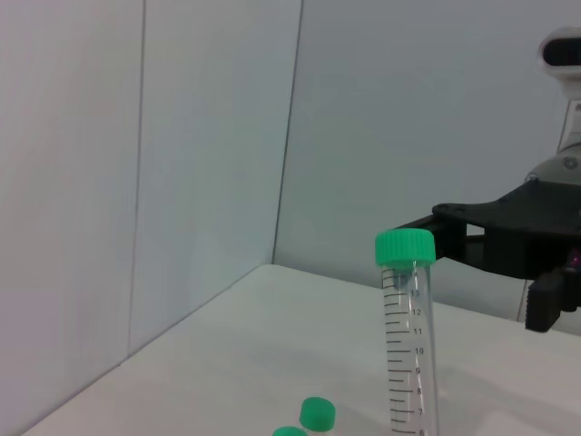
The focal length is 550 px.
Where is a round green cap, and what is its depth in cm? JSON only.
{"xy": [318, 411], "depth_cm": 32.2}
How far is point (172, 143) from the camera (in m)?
0.570
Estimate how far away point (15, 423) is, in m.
0.438
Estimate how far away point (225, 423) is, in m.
0.491
